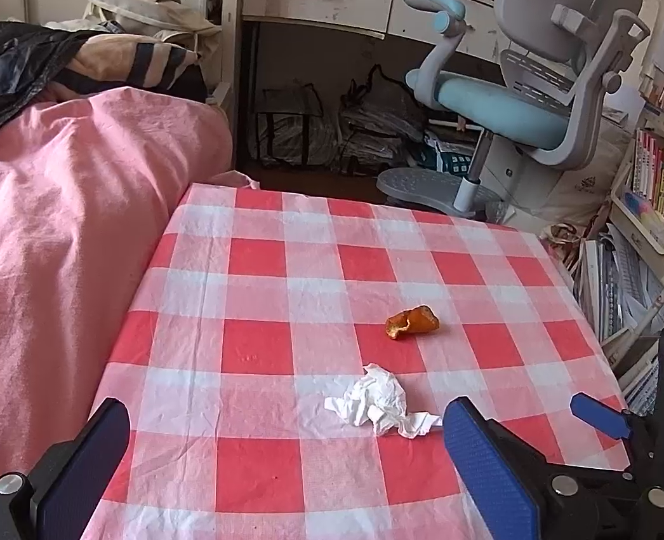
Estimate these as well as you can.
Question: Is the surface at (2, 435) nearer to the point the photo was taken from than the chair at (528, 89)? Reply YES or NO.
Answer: YES

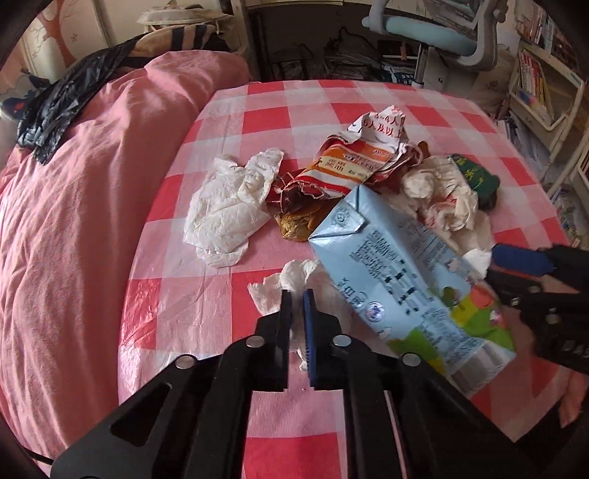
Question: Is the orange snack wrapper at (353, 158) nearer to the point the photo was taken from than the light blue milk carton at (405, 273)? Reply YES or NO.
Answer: NO

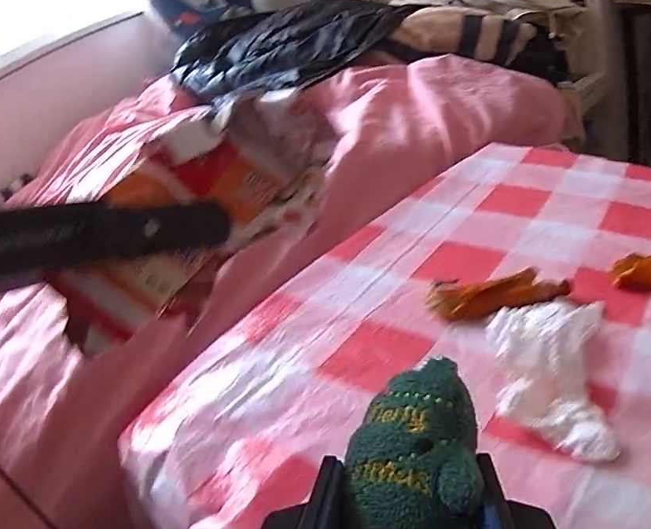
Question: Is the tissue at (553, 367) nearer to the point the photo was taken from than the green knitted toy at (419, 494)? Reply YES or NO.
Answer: NO

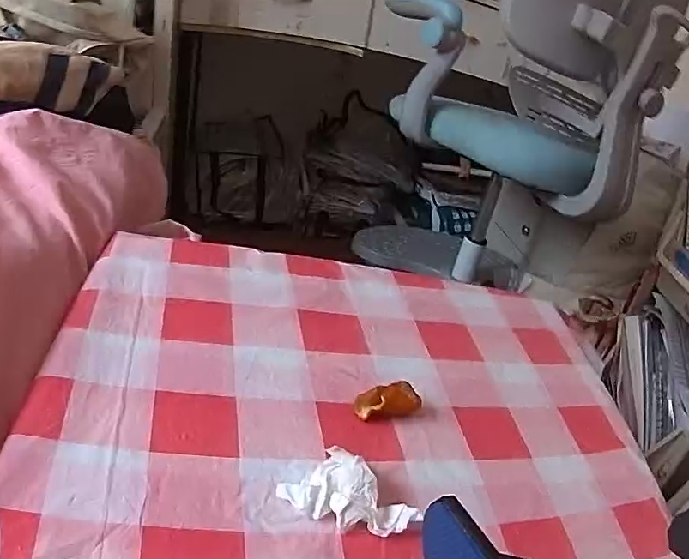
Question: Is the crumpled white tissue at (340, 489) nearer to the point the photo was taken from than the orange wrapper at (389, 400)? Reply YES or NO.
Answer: YES

